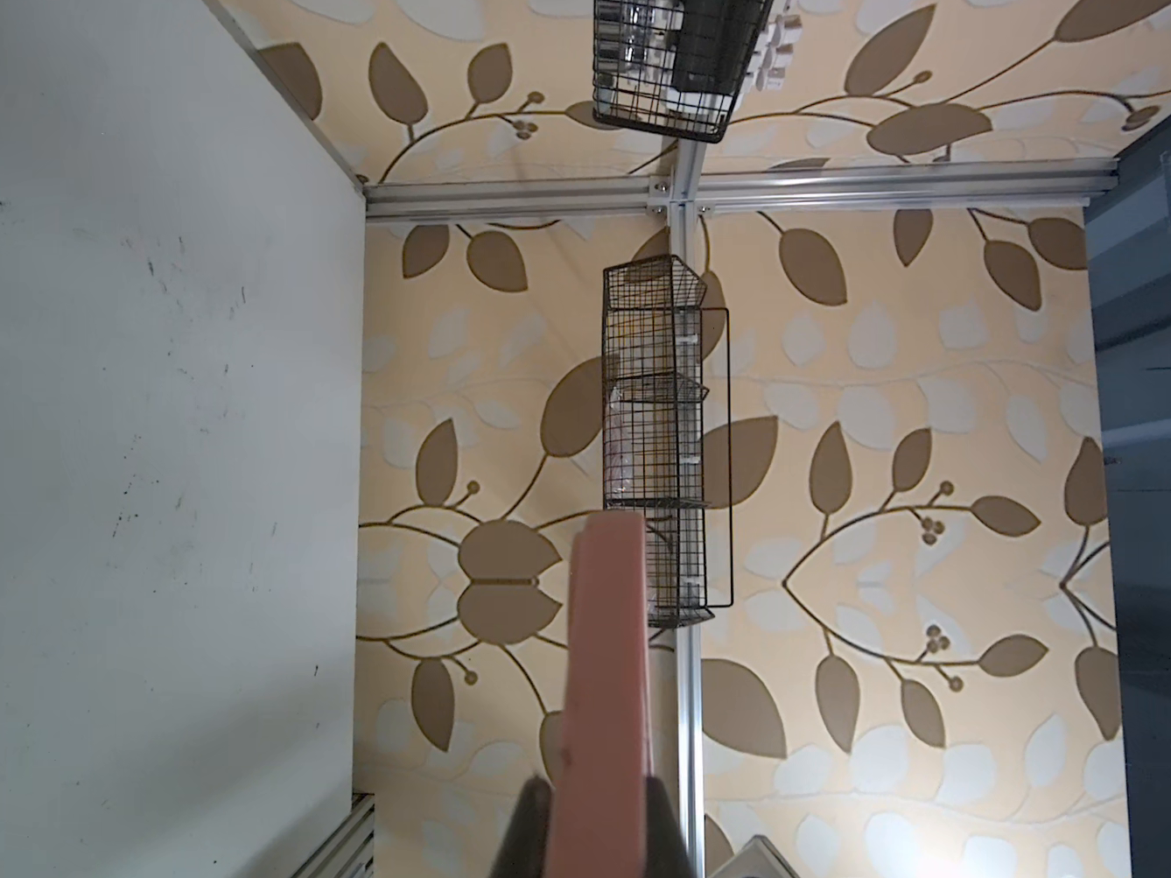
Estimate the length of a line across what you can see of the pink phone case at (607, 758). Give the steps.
Physical span ≈ 1.1 cm
Endpoints: (562, 757), (649, 759)
Span in the image = sqrt((649 - 562)^2 + (759 - 757)^2) = 87 px
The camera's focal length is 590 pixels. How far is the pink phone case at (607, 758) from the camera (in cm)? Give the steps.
Depth = focal length * physical span / span in the image = 590 * 1.1 / 87 = 7.5 cm
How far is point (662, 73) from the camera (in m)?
0.356
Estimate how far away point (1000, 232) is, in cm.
77.5
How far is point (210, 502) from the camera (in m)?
0.463
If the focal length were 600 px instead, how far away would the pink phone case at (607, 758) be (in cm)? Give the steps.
Depth = focal length * physical span / span in the image = 600 * 1.1 / 87 = 7.6 cm
